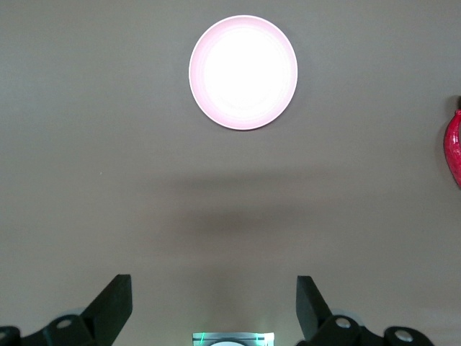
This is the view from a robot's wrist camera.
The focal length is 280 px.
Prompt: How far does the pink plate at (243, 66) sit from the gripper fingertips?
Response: 44.2 centimeters

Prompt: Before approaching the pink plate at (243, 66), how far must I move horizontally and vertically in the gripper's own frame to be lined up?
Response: right by 3.0 centimeters, up by 23.3 centimeters

